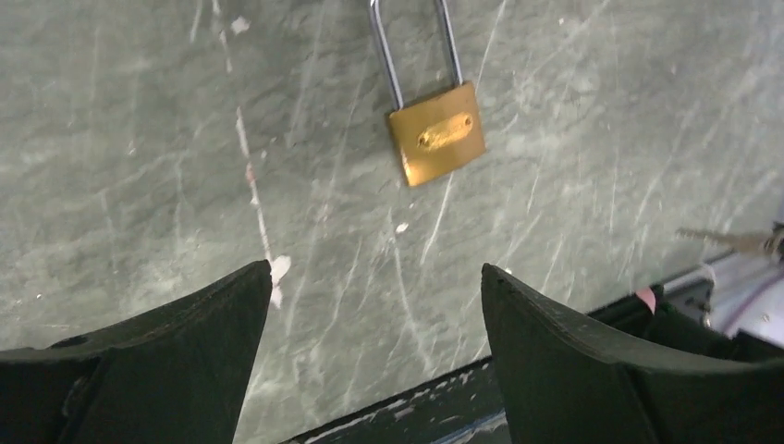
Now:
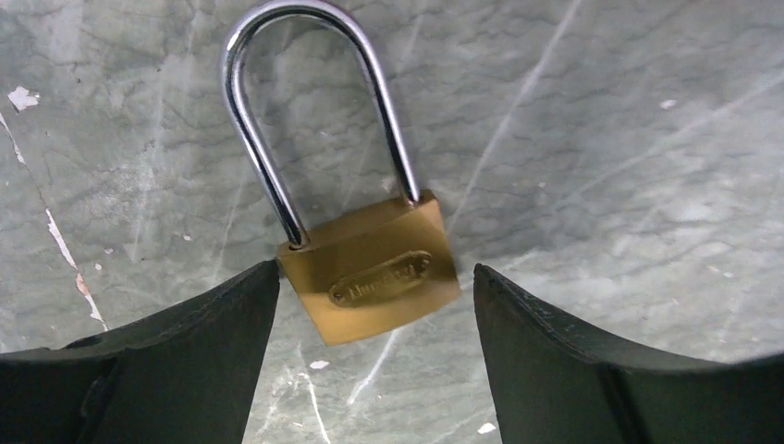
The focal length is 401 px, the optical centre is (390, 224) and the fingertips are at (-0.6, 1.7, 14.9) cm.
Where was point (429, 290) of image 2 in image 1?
[471, 142]
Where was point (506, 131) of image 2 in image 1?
[493, 40]
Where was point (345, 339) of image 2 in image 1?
[422, 181]
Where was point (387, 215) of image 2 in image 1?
[448, 89]
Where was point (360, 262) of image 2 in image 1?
[435, 118]
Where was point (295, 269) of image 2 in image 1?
[399, 123]
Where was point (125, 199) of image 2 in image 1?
[290, 96]
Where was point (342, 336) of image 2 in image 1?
[421, 178]
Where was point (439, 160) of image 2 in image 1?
[463, 59]
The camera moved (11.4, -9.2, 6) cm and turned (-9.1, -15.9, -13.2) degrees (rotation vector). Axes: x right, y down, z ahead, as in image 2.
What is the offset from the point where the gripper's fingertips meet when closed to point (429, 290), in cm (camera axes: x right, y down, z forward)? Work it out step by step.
Match in image 1: (471, 142)
Lens distortion: small
With the camera's turn undone = (471, 142) rotated by (9.1, 15.9, 13.2) degrees = (632, 98)
Parallax in x = 632 - 429 = 203 px
Pixels from centre = 632 - 390 = 242 px
Depth = (focal length * move right - pixels from centre * move ahead) / parallax = (401 * 11.4 - 242 * 6) / 203 = (4571.4 - 1452) / 203 = 3119.4 / 203 = 15.4 cm
Right of the camera = (x - centre x) * depth / focal length = (429 - 390) * 15.4 / 401 = 1.5 cm
Down from the camera = (y - centre y) * depth / focal length = (290 - 224) * 15.4 / 401 = 2.5 cm
From the fingertips = (right, down, depth) - fingertips = (1.5, 2.5, 15.4) - (-0.6, 1.7, 14.9) = (2.1, 0.8, 0.5) cm
Would closing now pinch that exact spot? maybe
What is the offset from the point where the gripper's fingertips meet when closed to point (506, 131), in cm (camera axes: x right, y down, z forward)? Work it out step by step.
Match in image 1: (493, 40)
Lens distortion: small
With the camera's turn undone = (493, 40) rotated by (9.1, 15.9, 13.2) degrees = (702, -27)
Parallax in x = 702 - 506 = 196 px
Pixels from centre = 702 - 390 = 312 px
Depth = (focal length * move right - pixels from centre * move ahead) / parallax = (401 * 11.4 - 312 * 6) / 196 = (4571.4 - 1872) / 196 = 2699.4 / 196 = 13.8 cm
Right of the camera = (x - centre x) * depth / focal length = (506 - 390) * 13.8 / 401 = 4.0 cm
Down from the camera = (y - centre y) * depth / focal length = (131 - 224) * 13.8 / 401 = -3.2 cm
From the fingertips = (right, down, depth) - fingertips = (4.0, -3.2, 13.8) - (-0.6, 1.7, 14.9) = (4.6, -4.9, -1.1) cm
Would closing now pinch that exact spot? no
